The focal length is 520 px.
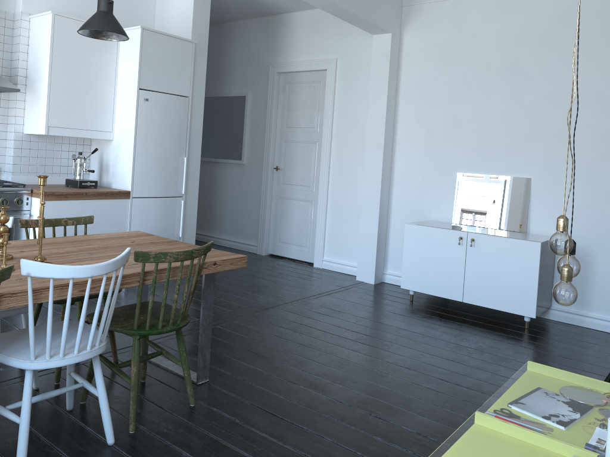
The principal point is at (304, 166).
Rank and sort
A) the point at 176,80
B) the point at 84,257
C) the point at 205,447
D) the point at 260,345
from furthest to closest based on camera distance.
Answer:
the point at 176,80 → the point at 260,345 → the point at 84,257 → the point at 205,447

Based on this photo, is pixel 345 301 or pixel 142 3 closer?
pixel 345 301

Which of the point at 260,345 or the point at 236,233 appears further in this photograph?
the point at 236,233

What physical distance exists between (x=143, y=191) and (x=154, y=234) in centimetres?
43

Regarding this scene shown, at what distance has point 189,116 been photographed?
5.23 metres

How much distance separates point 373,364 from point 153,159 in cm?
276

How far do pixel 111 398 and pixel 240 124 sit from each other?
4729mm

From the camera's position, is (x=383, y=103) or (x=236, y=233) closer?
(x=383, y=103)

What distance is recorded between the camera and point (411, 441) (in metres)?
2.43

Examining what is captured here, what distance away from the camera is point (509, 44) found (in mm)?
4945

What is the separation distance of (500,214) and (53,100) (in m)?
4.12

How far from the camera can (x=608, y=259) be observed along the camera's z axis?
4397 mm

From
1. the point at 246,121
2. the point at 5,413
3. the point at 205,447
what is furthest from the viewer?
the point at 246,121

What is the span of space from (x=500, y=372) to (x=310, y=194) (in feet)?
11.2

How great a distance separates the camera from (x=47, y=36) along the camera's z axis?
4.45m

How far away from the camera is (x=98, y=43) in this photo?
15.6 feet

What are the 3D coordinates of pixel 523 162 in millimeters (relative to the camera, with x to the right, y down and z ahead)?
(2017, -36, 4834)

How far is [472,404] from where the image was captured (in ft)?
9.36

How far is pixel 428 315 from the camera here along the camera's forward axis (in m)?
4.51

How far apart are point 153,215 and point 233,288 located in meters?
1.03

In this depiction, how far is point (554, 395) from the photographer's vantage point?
7.71 m

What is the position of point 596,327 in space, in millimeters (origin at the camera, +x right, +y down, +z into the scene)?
(2454, 1361, 4414)

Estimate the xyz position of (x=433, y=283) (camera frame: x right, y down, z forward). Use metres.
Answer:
(1.16, 1.06, 4.75)
